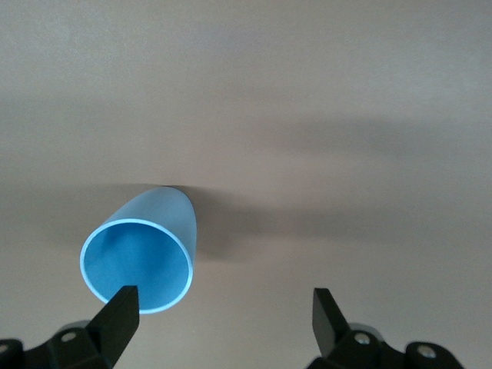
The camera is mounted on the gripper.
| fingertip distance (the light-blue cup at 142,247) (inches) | 6.0 |
